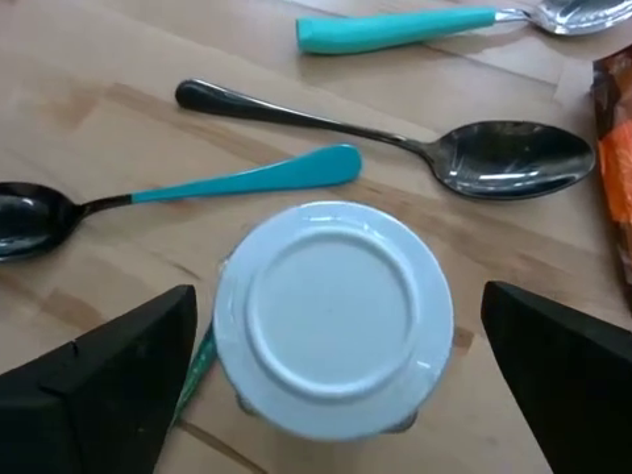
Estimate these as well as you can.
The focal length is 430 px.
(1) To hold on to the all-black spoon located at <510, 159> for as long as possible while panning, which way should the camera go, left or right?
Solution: right
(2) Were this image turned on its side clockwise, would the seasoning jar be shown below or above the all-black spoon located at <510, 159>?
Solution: above
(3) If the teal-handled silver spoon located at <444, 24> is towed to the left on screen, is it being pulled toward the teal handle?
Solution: yes
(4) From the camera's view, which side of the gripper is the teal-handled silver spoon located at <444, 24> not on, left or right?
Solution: left
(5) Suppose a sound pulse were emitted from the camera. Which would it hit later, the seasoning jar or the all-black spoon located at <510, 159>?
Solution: the all-black spoon
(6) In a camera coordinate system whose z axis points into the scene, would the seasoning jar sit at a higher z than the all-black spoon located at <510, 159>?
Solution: no
